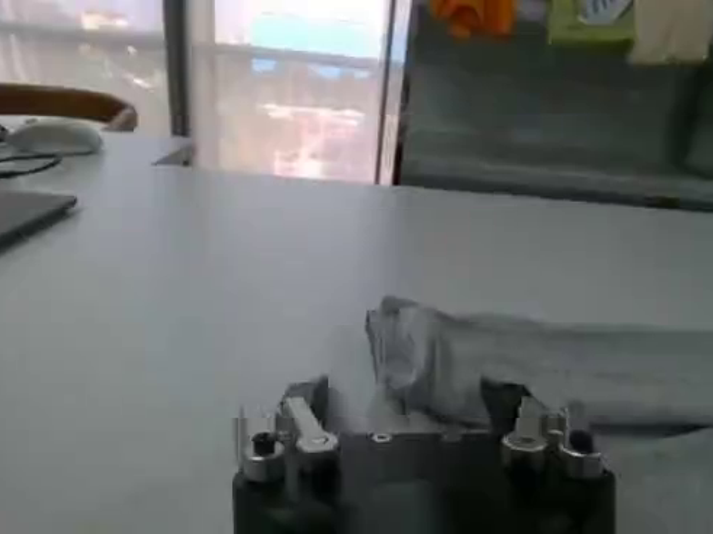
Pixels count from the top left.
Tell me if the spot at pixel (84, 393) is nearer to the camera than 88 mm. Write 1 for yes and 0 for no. 0
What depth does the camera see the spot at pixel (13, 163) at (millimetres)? 559 mm
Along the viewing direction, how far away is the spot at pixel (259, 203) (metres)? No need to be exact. 0.50 m
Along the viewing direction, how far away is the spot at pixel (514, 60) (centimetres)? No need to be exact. 140 cm
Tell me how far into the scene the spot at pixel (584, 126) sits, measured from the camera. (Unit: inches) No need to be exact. 58 in
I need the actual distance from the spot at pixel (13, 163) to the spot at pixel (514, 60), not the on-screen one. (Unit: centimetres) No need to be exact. 130 cm
